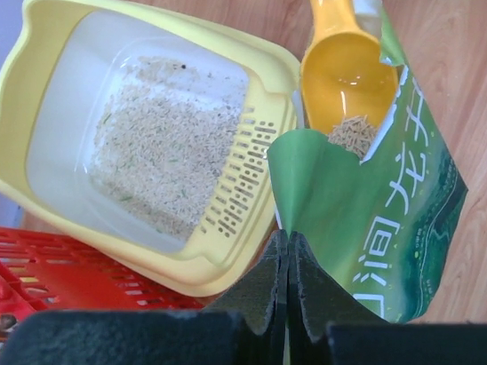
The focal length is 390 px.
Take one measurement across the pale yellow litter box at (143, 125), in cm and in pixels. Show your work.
Actual span: about 25.2 cm
Edge pixels: (99, 249), (183, 15)
Apparent span = sqrt((183 - 99)^2 + (249 - 15)^2) = 249 px
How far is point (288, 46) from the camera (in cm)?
48.1
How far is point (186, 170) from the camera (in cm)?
50.8
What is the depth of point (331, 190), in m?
0.18
